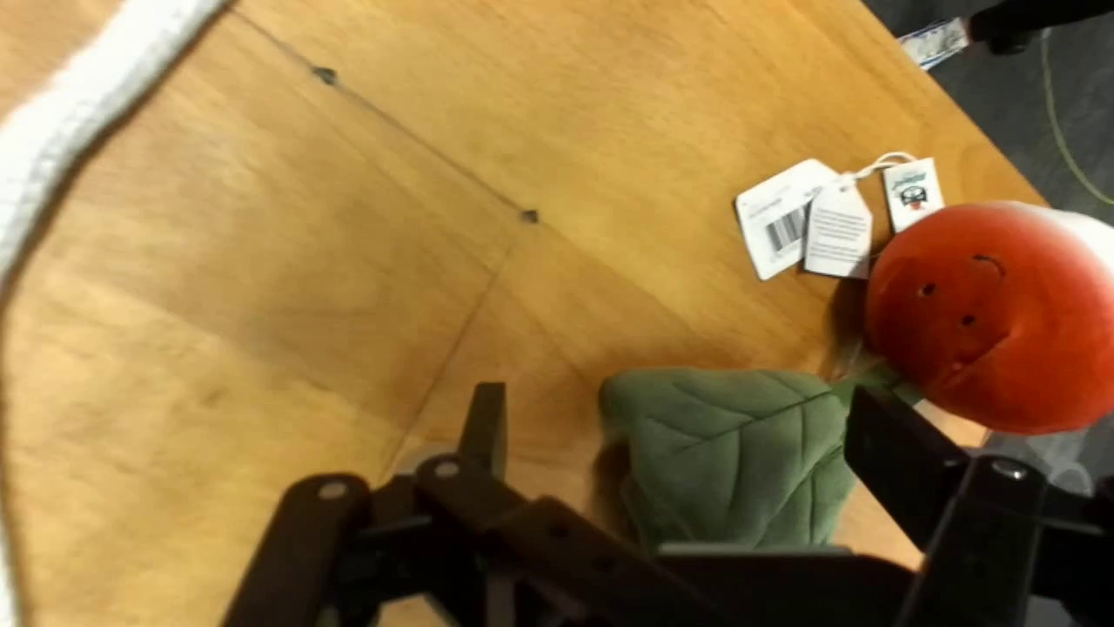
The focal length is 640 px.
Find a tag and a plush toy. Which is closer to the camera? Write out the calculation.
Tag: at (771, 203), depth ~ 22.8 cm
Plush toy: at (992, 279), depth ~ 18.9 cm
Depths: 18.9 < 22.8
Closer to the camera: plush toy
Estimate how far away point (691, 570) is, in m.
0.09
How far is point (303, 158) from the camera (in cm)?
16.9
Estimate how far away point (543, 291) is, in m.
0.20
